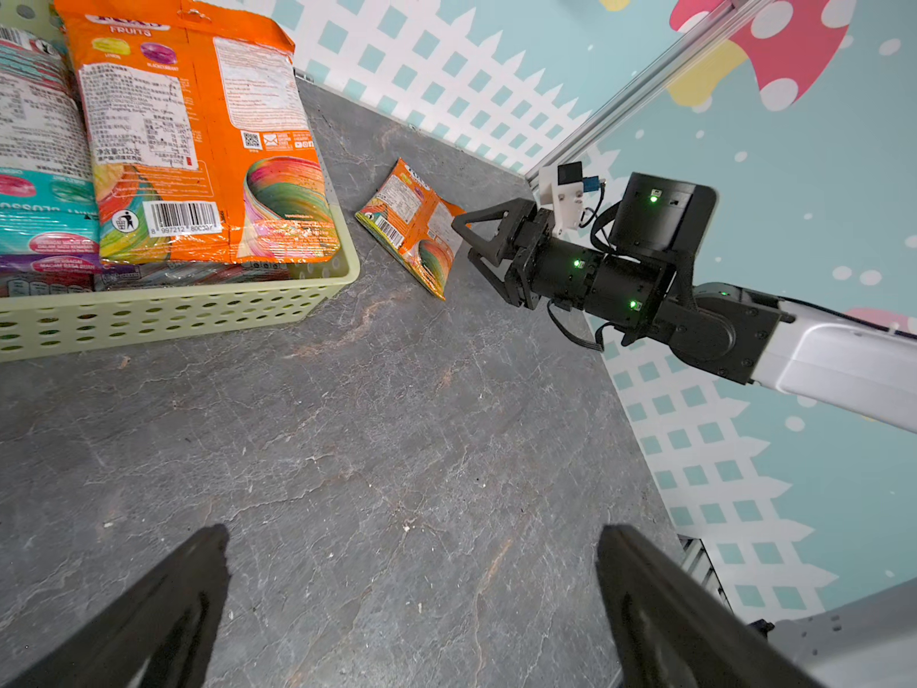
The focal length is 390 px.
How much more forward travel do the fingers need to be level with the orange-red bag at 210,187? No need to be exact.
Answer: 18 cm in the pointing direction.
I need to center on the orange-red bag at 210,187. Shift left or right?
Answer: Left for the orange-red bag at 210,187.
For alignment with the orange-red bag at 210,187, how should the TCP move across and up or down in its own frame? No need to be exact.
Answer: It's 12 cm left and 6 cm up.
